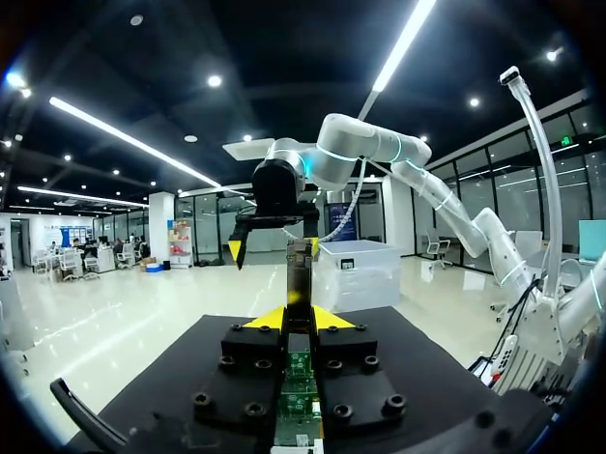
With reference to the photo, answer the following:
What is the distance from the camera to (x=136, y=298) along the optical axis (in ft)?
8.273

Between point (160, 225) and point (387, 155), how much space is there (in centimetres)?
638.7

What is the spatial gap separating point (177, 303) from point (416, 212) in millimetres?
6255

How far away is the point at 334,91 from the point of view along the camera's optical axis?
2.187 meters

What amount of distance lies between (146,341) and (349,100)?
388.5cm

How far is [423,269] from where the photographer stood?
4.096 metres

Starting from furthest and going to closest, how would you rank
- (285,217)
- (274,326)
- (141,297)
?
(141,297), (285,217), (274,326)

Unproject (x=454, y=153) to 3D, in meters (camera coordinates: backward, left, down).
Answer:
(-3.366, -3.352, -1.662)

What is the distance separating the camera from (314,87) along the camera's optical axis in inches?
83.25

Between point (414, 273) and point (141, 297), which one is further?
point (414, 273)

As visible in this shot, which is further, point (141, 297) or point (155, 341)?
point (141, 297)

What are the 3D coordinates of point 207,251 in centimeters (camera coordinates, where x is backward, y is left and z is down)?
(-568.1, 290.9, 73.8)

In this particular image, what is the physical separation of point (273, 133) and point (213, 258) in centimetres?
414.8

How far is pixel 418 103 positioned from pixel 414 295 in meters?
2.892

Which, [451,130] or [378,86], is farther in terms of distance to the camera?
[451,130]

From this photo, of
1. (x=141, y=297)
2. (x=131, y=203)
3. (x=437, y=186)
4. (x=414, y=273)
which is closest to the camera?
(x=437, y=186)

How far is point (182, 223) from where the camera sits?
5556 millimetres

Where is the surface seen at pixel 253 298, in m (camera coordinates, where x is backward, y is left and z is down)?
(-3.012, 0.781, 1.134)

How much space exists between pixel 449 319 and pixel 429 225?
390.2 cm

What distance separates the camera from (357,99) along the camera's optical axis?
7.686 feet

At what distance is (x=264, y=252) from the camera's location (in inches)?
225.25

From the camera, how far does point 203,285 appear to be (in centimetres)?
369.8

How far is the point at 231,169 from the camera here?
468.2cm
